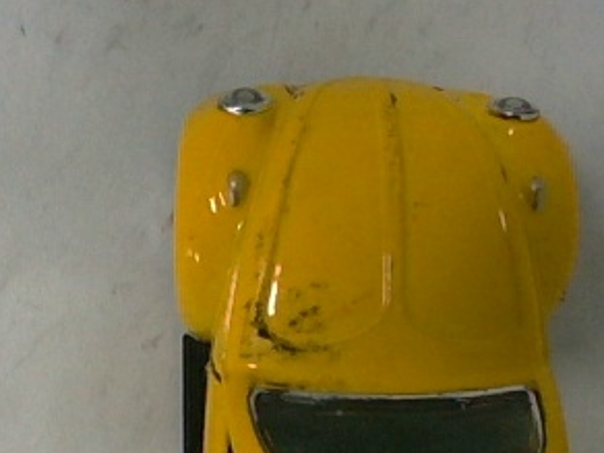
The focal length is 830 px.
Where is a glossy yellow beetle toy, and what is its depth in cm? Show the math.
Location: (383, 414)
Endpoints: (205, 432), (563, 432)
Apparent size = 563 − 205 = 358 px
Physical size ≈ 3.6 cm
Depth = focal length × physical size ÷ apparent size = 830 × 3.6 ÷ 358 = 8.3 cm
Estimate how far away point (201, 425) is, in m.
0.103
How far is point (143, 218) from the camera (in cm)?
10.6
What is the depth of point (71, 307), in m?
0.108
